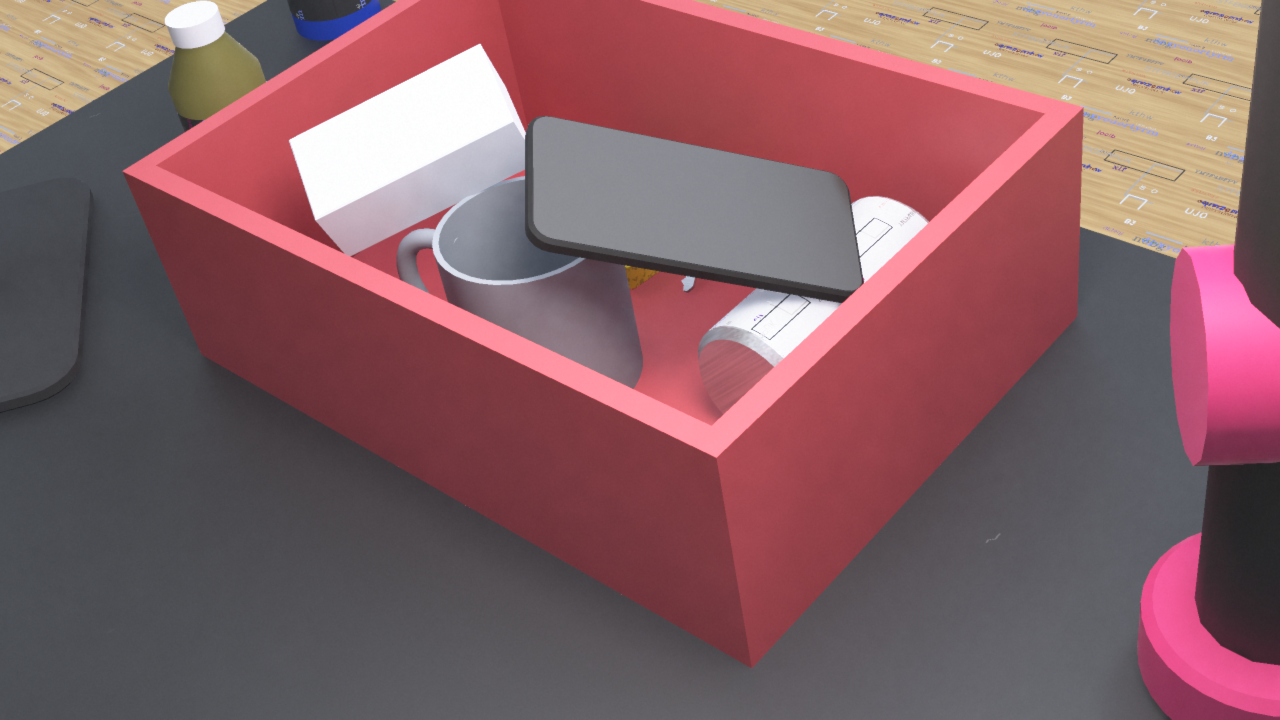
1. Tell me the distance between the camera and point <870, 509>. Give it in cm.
68.3 centimetres
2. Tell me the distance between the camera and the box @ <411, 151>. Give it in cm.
75.1 centimetres
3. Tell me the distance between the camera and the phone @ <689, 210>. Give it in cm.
70.9 centimetres
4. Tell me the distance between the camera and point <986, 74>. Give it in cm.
222.3 centimetres
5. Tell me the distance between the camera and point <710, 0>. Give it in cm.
250.6 centimetres
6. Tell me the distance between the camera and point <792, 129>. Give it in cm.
82.4 centimetres
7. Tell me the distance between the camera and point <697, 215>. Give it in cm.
70.9 centimetres
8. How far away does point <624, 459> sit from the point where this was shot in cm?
62.0 centimetres
